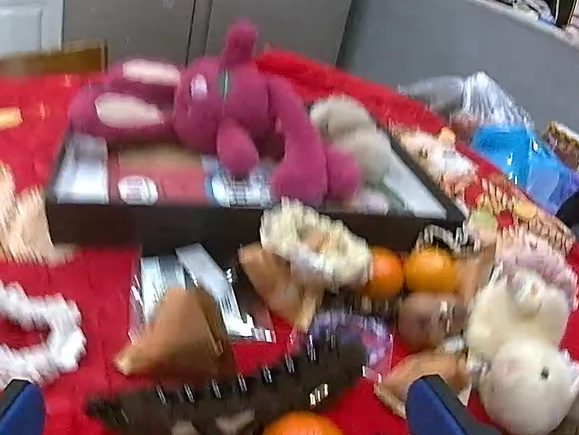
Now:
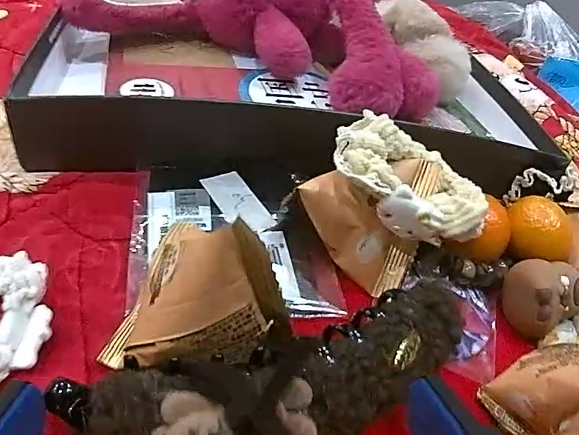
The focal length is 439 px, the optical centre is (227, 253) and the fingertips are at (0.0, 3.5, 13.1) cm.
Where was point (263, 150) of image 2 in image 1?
[221, 229]
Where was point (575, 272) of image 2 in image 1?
[458, 300]
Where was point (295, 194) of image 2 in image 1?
[237, 260]
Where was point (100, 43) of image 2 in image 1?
[100, 148]
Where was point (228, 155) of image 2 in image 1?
[196, 234]
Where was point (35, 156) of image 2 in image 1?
[60, 235]
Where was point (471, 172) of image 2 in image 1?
[378, 236]
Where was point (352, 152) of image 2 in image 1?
[272, 228]
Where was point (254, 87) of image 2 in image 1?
[216, 182]
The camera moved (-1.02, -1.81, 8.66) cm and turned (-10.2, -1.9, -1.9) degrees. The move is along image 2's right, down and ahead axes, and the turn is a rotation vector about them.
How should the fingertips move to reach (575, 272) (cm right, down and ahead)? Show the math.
Match in image 1: (458, 300)
Lens distortion: too large to triangulate
Estimated depth: about 15.2 cm
Right of the camera: about 15.8 cm
Down from the camera: about 0.9 cm
From the fingertips = (right, down, depth) - fingertips = (15.8, 0.9, 15.2) - (0.0, 3.5, 13.1) = (15.8, -2.6, 2.1) cm
Is that point where the fingertips would close? no
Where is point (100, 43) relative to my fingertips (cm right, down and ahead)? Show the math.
Match in image 1: (100, 148)
Lens distortion: too large to triangulate
Estimated depth: about 25.4 cm
Right of the camera: about -8.3 cm
Down from the camera: about -13.6 cm
From the fingertips = (right, down, depth) - fingertips = (-8.3, -13.6, 25.4) - (0.0, 3.5, 13.1) = (-8.3, -17.1, 12.3) cm
Is that point where the fingertips would close? no
